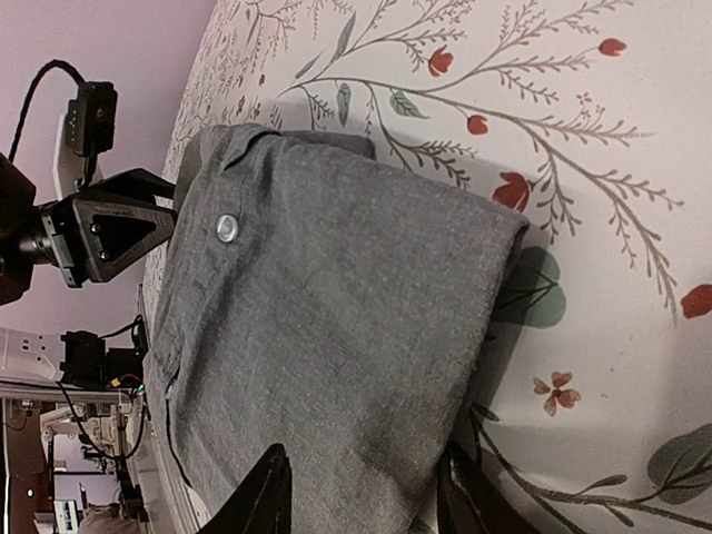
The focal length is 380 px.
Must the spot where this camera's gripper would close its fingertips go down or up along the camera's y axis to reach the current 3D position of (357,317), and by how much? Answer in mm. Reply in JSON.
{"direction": "up", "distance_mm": 37}

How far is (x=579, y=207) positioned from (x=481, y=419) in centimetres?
5.8

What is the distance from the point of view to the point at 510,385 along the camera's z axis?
0.09 meters

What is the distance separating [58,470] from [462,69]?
4399mm

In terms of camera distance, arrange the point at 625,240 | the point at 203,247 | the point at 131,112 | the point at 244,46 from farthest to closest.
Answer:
the point at 131,112, the point at 244,46, the point at 203,247, the point at 625,240

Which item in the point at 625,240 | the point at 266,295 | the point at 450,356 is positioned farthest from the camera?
the point at 266,295

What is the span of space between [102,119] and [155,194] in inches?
2.85

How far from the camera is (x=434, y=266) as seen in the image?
0.312 feet

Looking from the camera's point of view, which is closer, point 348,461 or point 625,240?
point 625,240

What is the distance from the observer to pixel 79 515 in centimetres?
229.0

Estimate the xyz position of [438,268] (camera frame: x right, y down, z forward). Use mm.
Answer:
(20, 1, 94)

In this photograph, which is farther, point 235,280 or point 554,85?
point 235,280

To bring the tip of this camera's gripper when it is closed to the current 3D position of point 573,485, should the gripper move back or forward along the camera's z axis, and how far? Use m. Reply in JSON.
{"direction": "back", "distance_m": 0.027}

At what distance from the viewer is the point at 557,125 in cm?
8.0

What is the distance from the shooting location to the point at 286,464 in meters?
0.09

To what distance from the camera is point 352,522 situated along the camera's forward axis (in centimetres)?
10.1

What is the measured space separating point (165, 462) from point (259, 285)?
1.418 feet

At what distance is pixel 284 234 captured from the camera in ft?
0.47

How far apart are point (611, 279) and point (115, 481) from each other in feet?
13.91

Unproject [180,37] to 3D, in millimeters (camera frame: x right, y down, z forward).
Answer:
(-317, -407, 544)

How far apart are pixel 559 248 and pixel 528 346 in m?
0.02

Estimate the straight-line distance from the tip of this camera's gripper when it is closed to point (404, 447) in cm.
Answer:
1.2

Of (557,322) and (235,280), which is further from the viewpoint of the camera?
(235,280)

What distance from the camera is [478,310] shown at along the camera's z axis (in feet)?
0.28

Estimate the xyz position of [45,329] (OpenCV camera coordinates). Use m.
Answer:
(-0.685, 0.142, 0.626)

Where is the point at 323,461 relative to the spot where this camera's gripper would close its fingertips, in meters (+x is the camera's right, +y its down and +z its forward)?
(-0.013, 0.012, 0.020)

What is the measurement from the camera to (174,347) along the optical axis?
209 millimetres
